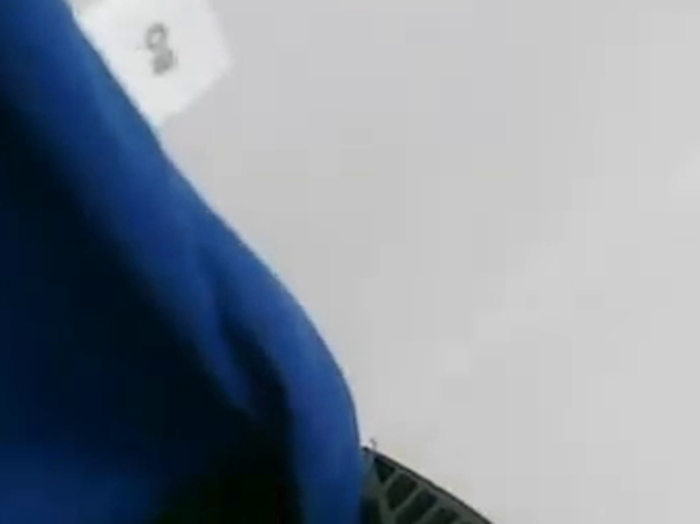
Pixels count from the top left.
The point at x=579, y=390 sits 335 mm from the camera.
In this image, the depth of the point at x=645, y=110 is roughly 322 mm.
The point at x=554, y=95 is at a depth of 317 mm.
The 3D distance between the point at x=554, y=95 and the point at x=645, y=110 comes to 34 mm.
